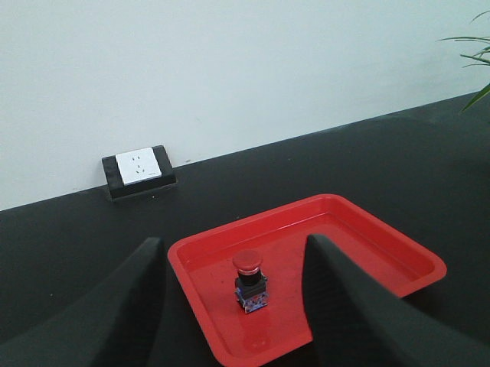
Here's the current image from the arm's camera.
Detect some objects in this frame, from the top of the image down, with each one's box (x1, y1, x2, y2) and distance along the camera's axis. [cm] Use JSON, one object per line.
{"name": "white power outlet", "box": [116, 148, 162, 186], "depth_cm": 87.1}
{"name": "red plastic tray", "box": [168, 194, 446, 366], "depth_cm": 60.0}
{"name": "small bottle with red cap", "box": [232, 249, 269, 313], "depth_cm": 48.5}

